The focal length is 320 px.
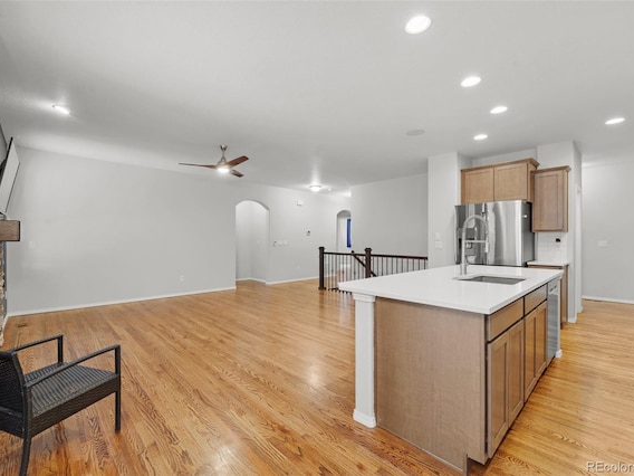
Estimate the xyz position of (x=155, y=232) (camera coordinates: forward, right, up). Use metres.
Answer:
(6.27, -3.28, 0.10)

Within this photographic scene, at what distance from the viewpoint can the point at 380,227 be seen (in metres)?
8.16

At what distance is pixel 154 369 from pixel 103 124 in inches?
118

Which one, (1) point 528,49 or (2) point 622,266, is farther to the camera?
(2) point 622,266

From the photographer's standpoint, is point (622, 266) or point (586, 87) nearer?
point (586, 87)

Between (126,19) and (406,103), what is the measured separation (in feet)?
8.39

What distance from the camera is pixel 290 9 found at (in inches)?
75.6

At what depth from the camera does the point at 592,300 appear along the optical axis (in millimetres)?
6400

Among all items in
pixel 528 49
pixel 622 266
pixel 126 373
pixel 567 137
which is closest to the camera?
pixel 528 49

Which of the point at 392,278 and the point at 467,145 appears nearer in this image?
the point at 392,278

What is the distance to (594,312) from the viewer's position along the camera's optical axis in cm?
545

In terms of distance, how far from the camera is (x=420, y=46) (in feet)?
7.68

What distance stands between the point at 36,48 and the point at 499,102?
4.11 m

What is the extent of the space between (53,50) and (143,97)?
84 centimetres

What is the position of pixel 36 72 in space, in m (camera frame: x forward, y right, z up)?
(2.57, -2.39, 1.41)

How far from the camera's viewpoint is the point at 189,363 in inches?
124

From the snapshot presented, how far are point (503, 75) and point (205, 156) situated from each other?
431cm

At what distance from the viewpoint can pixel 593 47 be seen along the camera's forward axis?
2.43 metres

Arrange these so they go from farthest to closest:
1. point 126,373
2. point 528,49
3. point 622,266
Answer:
point 622,266 > point 126,373 > point 528,49

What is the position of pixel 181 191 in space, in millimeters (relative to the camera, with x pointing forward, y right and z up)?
(6635, -2911, 991)

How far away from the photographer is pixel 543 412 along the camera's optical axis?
2.37 m

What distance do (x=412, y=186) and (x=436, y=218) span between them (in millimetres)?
2047

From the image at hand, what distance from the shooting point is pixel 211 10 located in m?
1.90
